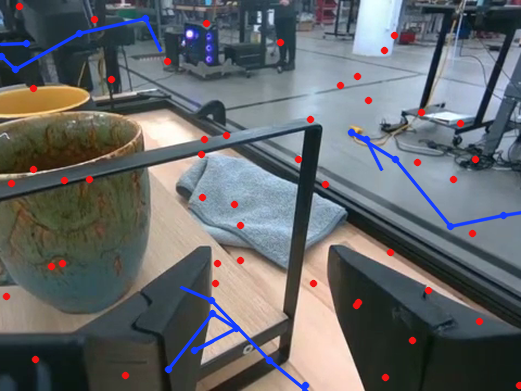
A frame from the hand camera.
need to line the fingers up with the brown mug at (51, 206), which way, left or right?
The answer is left.
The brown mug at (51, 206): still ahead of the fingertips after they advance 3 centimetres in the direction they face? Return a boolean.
true
